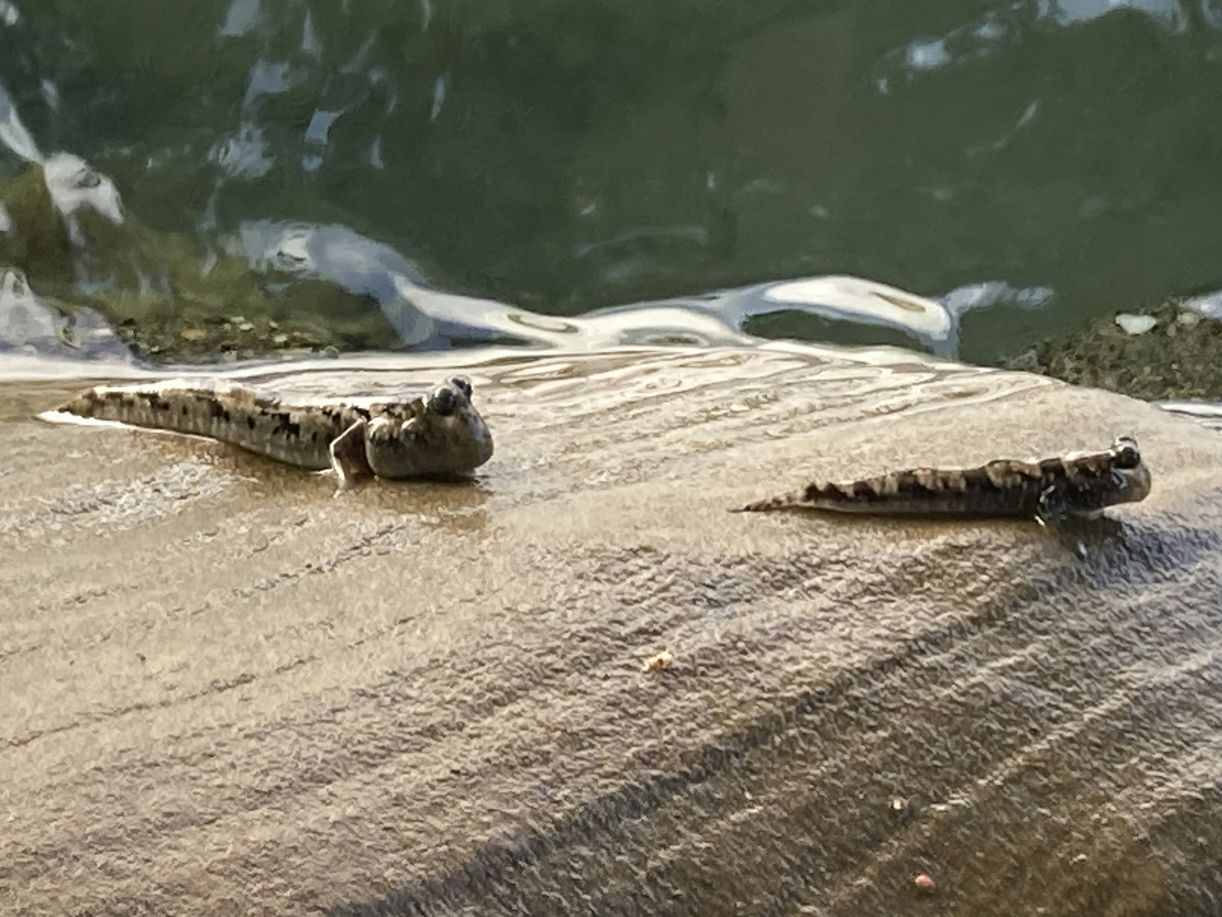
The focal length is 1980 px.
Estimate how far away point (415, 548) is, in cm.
41.8
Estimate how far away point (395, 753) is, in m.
0.357
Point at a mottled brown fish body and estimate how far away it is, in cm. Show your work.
Pixel: (987, 488)
Edges: (742, 510), (1149, 477)
Size in the image = sqrt((1149 - 742)**2 + (510 - 477)**2) = 408 px
Physical size ~ 8.6 cm
Depth = focal length * physical size / size in the image = 1980 * 8.6 / 408 = 41.7 cm
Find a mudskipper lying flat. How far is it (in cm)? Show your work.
Pixel: (311, 428)
Edges: (46, 413), (490, 443)
Size in the image = sqrt((490 - 46)**2 + (443 - 413)**2) = 445 px
Physical size ~ 10.6 cm
Depth = focal length * physical size / size in the image = 1980 * 10.6 / 445 = 47.2 cm
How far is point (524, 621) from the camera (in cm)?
38.8
